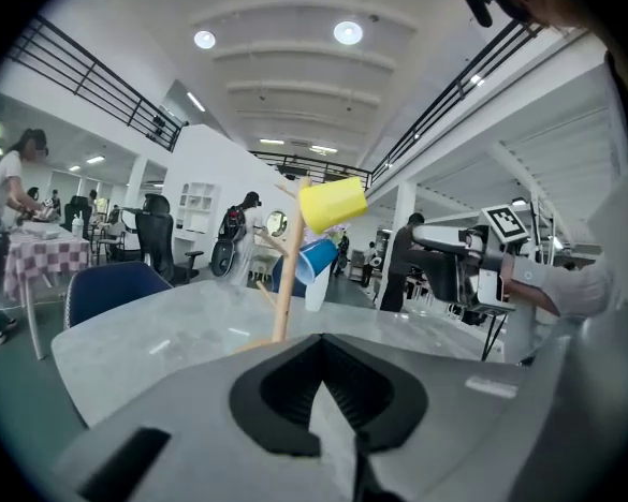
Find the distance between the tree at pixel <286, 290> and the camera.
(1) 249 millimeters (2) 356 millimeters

1

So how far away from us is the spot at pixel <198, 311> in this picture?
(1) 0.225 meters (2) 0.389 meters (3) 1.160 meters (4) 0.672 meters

2

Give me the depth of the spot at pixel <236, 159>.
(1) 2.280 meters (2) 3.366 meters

2

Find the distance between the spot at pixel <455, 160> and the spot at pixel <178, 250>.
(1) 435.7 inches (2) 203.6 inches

2

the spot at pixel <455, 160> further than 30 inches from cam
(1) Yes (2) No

1

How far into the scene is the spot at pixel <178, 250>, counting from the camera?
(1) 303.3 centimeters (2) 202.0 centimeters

1

